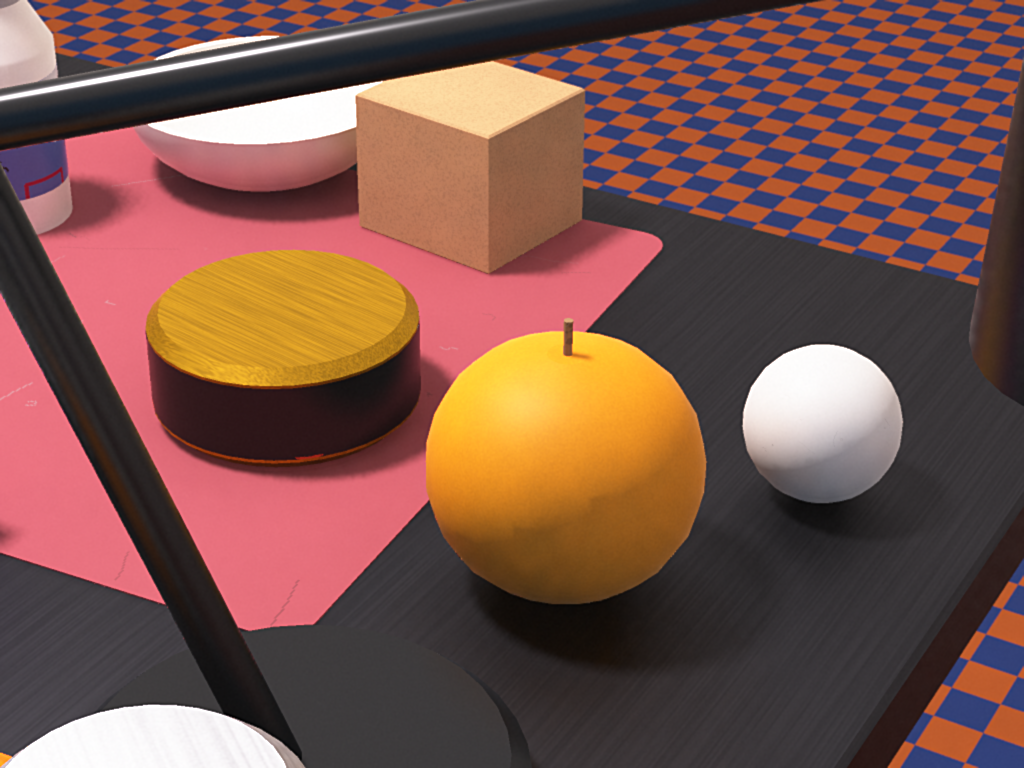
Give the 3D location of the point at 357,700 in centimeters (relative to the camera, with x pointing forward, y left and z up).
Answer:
(50.3, 3.8, -7.7)

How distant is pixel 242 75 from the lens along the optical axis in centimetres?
39.2

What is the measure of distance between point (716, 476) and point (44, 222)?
0.286 meters

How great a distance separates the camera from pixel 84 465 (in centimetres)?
62.6

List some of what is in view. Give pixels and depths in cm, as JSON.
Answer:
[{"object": "ball", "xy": [822, 424], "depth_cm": 58.3}, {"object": "can", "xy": [284, 357], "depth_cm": 61.3}]

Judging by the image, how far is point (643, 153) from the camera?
2425 millimetres

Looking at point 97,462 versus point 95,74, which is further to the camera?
point 97,462

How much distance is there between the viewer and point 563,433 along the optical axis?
20.74 inches

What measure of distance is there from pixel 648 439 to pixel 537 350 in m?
0.040

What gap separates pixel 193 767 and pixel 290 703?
0.195m

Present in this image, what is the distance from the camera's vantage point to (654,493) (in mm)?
533

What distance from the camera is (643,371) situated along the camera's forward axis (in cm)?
54.6

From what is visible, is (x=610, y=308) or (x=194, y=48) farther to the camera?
(x=194, y=48)

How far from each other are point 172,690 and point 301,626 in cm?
3.9

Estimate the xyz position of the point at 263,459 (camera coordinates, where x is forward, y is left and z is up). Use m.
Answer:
(0.619, 0.075, -0.023)

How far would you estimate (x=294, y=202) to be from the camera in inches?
30.92

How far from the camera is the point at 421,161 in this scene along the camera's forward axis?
0.732m

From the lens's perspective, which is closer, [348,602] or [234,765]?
[234,765]
